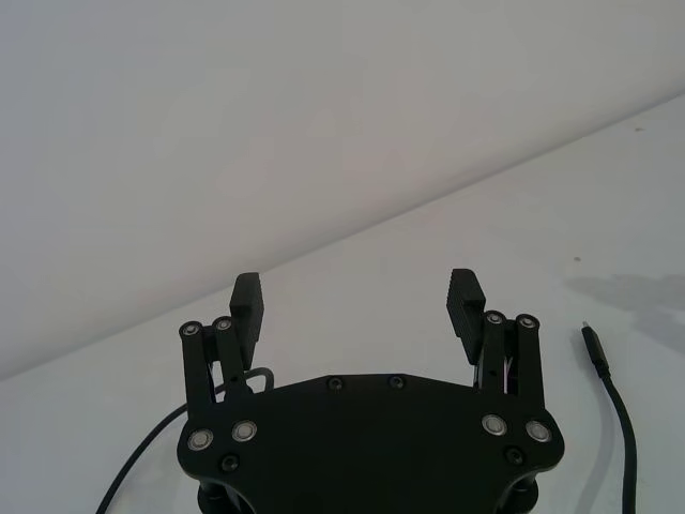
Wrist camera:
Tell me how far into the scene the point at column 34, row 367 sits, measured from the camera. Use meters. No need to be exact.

It's roughly 0.43 m from the lens.

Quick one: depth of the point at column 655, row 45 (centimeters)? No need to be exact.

I'd say 60 cm.

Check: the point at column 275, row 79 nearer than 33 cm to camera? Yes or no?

No

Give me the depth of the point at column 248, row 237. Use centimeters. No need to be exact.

About 45 cm from the camera.

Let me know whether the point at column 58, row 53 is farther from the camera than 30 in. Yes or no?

No

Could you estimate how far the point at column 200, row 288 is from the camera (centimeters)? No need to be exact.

45 cm from the camera.

